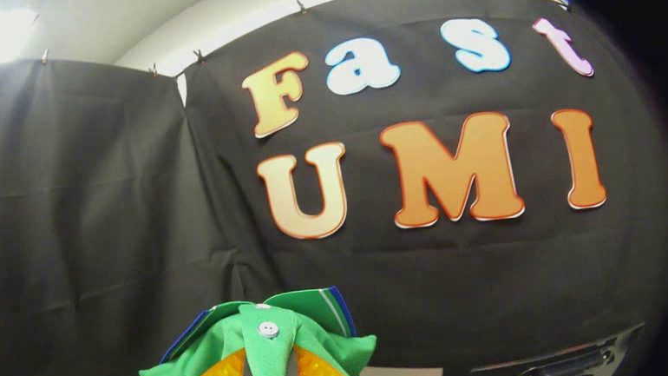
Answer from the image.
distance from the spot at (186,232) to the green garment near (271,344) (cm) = 97
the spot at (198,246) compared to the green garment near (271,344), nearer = green garment near (271,344)
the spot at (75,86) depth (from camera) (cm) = 70
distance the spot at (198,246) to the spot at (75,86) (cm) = 92
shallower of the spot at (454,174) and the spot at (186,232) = spot at (454,174)
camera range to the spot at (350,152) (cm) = 90
